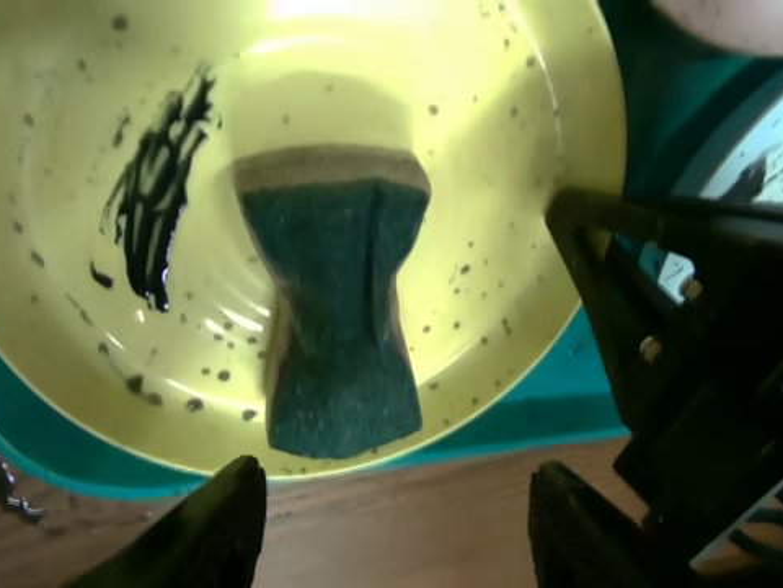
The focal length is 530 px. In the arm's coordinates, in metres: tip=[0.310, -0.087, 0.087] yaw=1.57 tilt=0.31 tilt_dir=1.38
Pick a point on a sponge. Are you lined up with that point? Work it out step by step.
Sponge: at (340, 319)
Going straight down, the gripper lands at: (328, 311)
Error right in the image ≈ 0.003 m
Error up in the image ≈ -0.003 m
Image right, in the arm's axes = (cos(yaw), sin(yaw)) = (cos(1.57), sin(1.57)) = (0.001, 1.000)
Image up, in the arm's axes = (-sin(yaw), cos(yaw)) = (-1.000, 0.001)
Move = error right × image right + error up × image up = 0.003 × (0.001, 1.000) + (-0.003) × (-1.000, 0.001) = (0.003, 0.003) m
Goal = tip + move = (0.310, -0.087) + (0.003, 0.003) = (0.313, -0.084) m
Length of the move = √(0.003² + 0.003²) = 0.004 m
Lined up (within 0.02 m)? 0.004 < 0.02, so yes
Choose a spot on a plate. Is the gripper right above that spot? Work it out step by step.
Plate: at (509, 147)
Going straight down, the gripper lands at: (328, 311)
Error right in the image ≈ 0.066 m
Error up in the image ≈ 0.034 m
Image right, in the arm's axes = (cos(yaw), sin(yaw)) = (cos(1.57), sin(1.57)) = (0.001, 1.000)
Image up, in the arm's axes = (-sin(yaw), cos(yaw)) = (-1.000, 0.001)
Move = error right × image right + error up × image up = 0.066 × (0.001, 1.000) + 0.034 × (-1.000, 0.001) = (-0.034, 0.066) m
Goal = tip + move = (0.310, -0.087) + (-0.034, 0.066) = (0.276, -0.021) m
Length of the move = √((-0.034)² + 0.066²) = 0.074 m
Lined up (within 0.02 m)? 0.074 ≥ 0.02, so no
